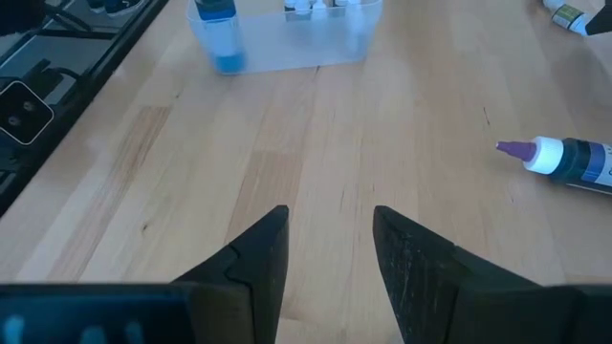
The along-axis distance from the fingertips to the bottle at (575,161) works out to 11.2 cm.
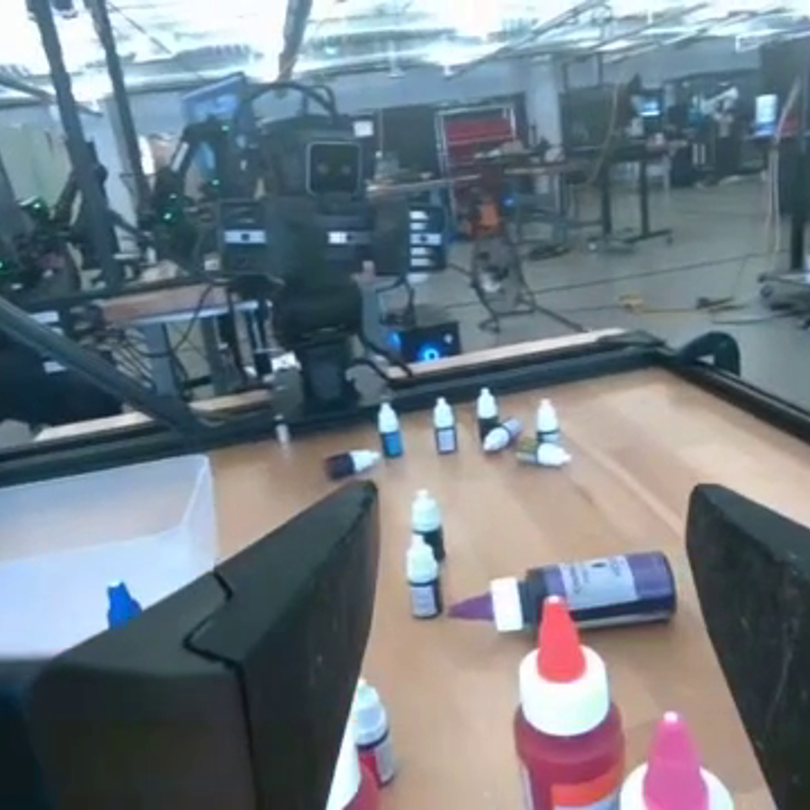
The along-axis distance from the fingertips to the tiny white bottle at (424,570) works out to 25.7 cm.
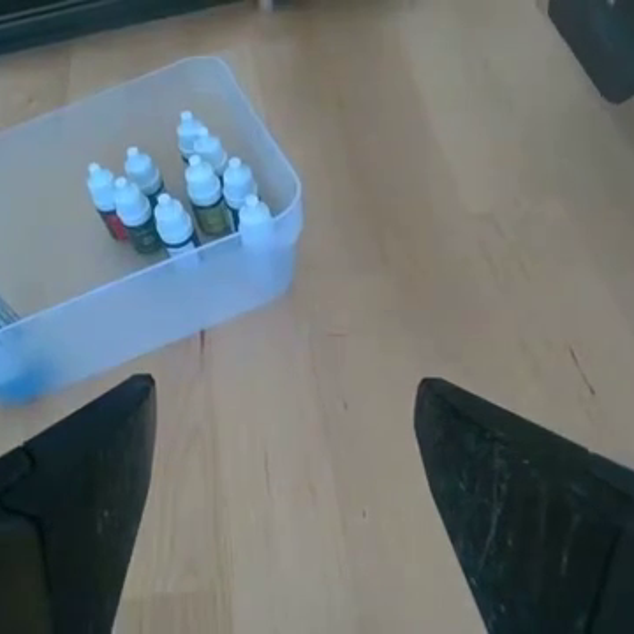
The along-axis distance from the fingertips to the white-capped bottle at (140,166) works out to 21.1 cm.
